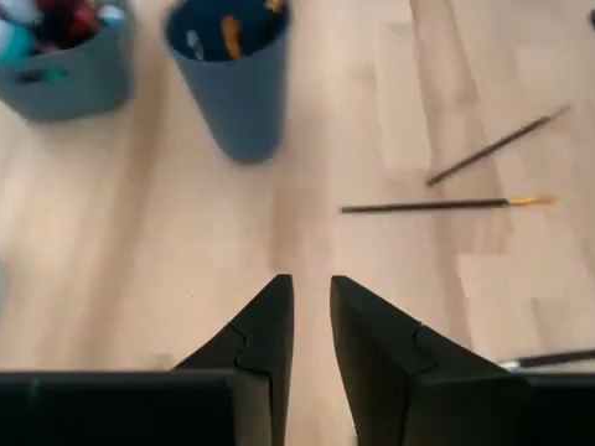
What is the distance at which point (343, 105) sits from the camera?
0.384m

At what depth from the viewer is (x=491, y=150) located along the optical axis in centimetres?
35.7

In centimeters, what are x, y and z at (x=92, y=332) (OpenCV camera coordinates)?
(-15.1, 8.1, 28.4)

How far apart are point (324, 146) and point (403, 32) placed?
174mm

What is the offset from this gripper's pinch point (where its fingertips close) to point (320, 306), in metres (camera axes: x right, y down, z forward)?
(0.012, 0.041, 0.182)

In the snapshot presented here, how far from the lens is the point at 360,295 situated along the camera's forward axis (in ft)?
0.299

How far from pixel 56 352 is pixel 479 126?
0.393 meters

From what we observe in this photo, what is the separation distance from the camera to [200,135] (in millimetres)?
371

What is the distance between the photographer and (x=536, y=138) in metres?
0.363

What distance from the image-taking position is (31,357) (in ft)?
0.908

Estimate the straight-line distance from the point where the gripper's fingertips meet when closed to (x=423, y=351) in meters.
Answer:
0.048

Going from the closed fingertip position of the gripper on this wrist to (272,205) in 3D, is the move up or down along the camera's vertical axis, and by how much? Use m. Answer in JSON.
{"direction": "up", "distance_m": 0.035}

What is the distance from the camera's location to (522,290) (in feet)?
0.973

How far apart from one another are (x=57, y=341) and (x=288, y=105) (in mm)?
279

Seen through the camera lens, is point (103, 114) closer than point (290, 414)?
No

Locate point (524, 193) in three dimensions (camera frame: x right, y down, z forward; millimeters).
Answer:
(185, -24, 335)

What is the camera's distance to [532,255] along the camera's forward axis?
309 mm

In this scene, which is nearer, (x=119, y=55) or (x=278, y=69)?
(x=278, y=69)

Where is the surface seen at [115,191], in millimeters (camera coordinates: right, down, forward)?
(-160, -28, 344)

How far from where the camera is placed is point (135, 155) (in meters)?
0.362

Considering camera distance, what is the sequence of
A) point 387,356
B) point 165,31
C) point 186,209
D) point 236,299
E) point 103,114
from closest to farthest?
point 387,356 < point 165,31 < point 236,299 < point 186,209 < point 103,114

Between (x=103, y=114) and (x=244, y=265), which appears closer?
(x=244, y=265)

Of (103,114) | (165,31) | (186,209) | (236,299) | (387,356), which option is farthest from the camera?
(103,114)

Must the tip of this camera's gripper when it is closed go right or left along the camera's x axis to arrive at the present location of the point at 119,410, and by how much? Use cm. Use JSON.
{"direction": "left", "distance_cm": 2.0}

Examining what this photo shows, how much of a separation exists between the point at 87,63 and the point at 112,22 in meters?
0.074

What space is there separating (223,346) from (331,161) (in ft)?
0.985

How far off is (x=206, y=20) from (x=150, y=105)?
14.2cm
